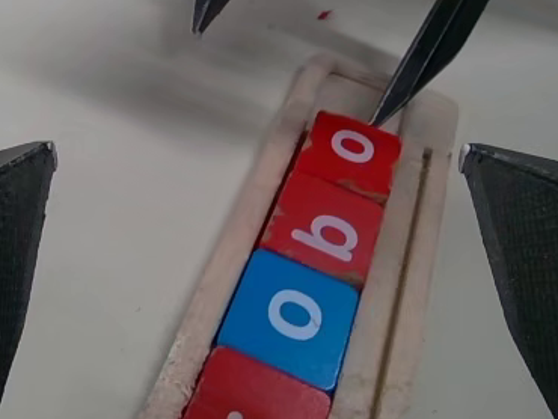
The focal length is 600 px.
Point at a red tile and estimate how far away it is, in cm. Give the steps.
Location: (323, 225)
Edges: (277, 207), (373, 247)
Span in pixels = sqrt((373 - 277)^2 + (247 - 207)^2) = 104 px
Actual span: about 3.1 cm
Depth = focal length * actual span / span in pixels = 600 * 3.1 / 104 = 17.9 cm
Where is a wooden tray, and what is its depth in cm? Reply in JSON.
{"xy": [371, 401], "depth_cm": 14.9}
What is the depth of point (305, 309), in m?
0.16
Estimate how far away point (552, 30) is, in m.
0.28
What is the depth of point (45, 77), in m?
0.21
